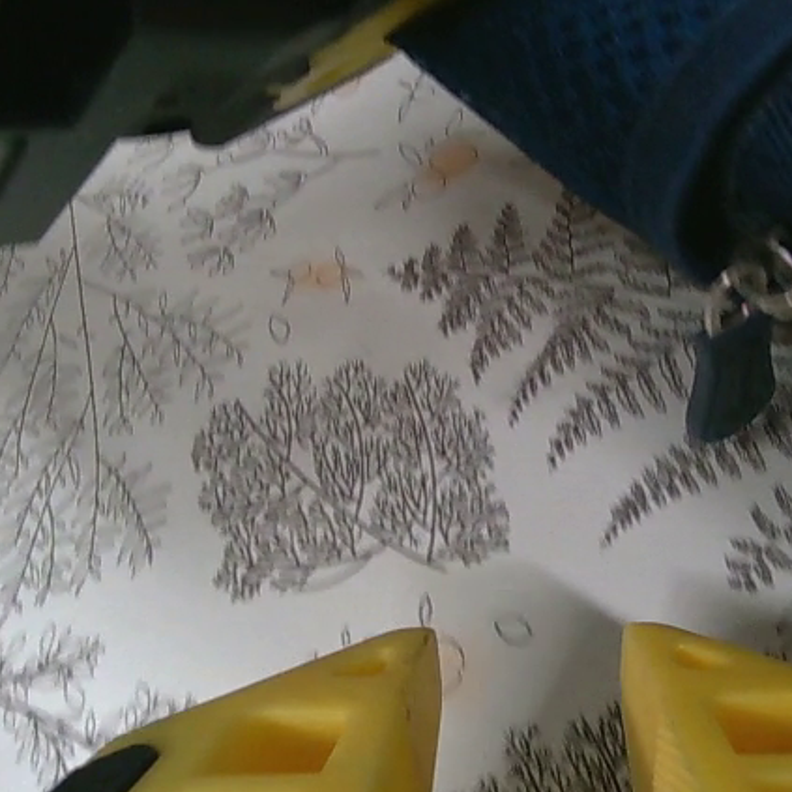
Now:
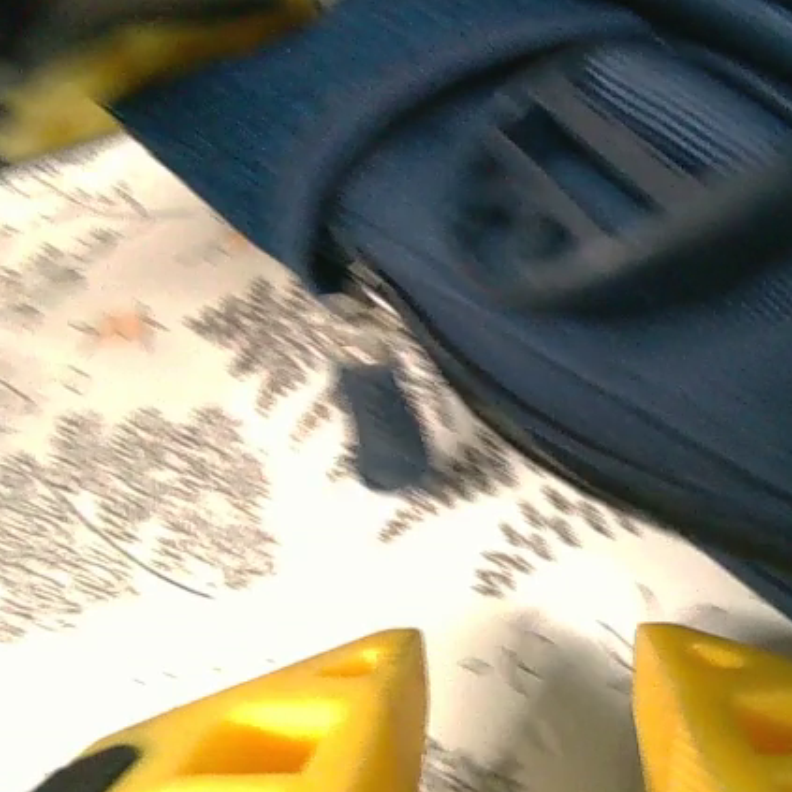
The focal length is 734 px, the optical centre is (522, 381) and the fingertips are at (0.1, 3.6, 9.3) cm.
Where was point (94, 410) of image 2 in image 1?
[302, 361]
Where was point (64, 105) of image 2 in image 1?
[353, 47]
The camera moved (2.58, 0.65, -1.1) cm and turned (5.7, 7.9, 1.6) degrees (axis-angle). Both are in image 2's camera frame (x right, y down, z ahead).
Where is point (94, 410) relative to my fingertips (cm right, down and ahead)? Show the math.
In image 1: (302, 361)
Lens distortion: small
Without the rotation = (302, 361) rotated by (-5.7, -7.9, -1.6) degrees = (186, 443)
Disparity in x = 186 - 94 = 92 px
Pixels from centre = 186 - 522 = -336 px
Depth = (focal length · move right - pixels from centre · move ahead) / disparity = (734 · 2.58 - (-336) · (-1.1)) / 92 = (1893.72 - 369.6) / 92 = 1524.12 / 92 = 16.6 cm
Right of the camera = (x - centre x) · depth / focal length = (94 - 522) · 16.6 / 734 = -9.7 cm
Down from the camera = (y - centre y) · depth / focal length = (410 - 381) · 16.6 / 734 = 0.7 cm
Offset = (right, down, depth) - fingertips = (-9.7, 0.7, 16.6) - (0.1, 3.6, 9.3) = (-9.8, -2.9, 7.3) cm
Between the fingers? no
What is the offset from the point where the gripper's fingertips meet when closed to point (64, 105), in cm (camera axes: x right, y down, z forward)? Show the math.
In image 1: (353, 47)
Lens distortion: small
Without the rotation = (353, 47) rotated by (-5.7, -7.9, -1.6) degrees = (243, 126)
Disparity in x = 243 - 64 = 179 px
Pixels from centre = 243 - 522 = -279 px
Depth = (focal length · move right - pixels from centre · move ahead) / disparity = (734 · 2.58 - (-279) · (-1.1)) / 179 = (1893.72 - 306.9) / 179 = 1586.82 / 179 = 8.9 cm
Right of the camera = (x - centre x) · depth / focal length = (64 - 522) · 8.9 / 734 = -5.6 cm
Down from the camera = (y - centre y) · depth / focal length = (105 - 381) · 8.9 / 734 = -3.3 cm
Offset = (right, down, depth) - fingertips = (-5.6, -3.3, 8.9) - (0.1, 3.6, 9.3) = (-5.7, -6.9, -0.4) cm
Between the fingers? no
